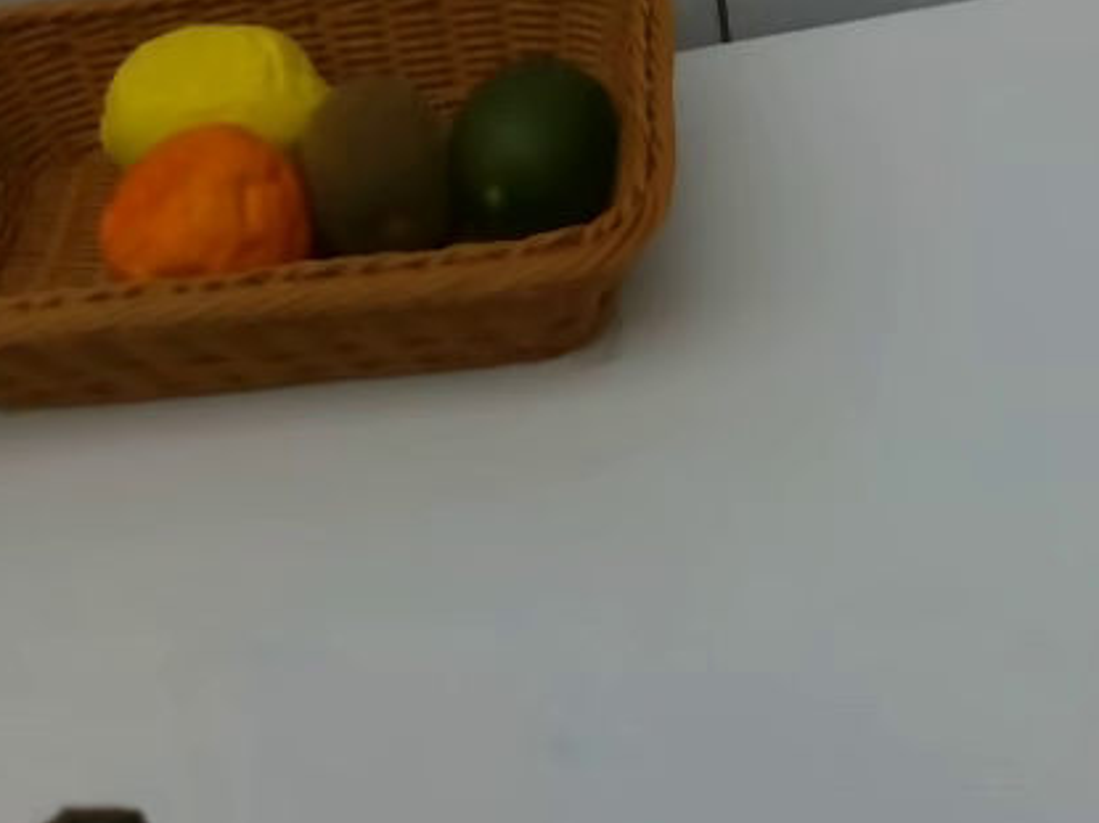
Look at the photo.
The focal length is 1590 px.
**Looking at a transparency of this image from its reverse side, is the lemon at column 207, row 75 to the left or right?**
Right

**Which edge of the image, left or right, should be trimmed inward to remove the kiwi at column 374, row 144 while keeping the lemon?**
Right

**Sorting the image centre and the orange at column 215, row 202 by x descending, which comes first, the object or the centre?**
The centre

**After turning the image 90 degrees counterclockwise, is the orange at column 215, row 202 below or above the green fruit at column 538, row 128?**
Below

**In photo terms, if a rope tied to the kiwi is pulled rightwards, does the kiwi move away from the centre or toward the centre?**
Toward the centre

